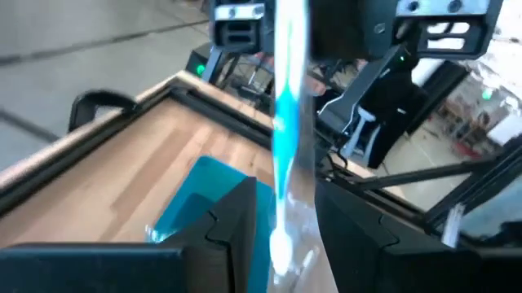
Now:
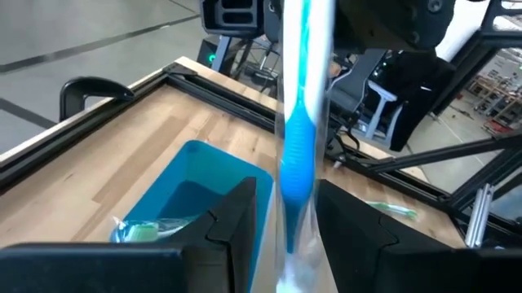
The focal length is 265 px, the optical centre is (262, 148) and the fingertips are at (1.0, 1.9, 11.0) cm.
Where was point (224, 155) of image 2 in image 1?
[228, 169]
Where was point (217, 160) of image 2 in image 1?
[222, 174]
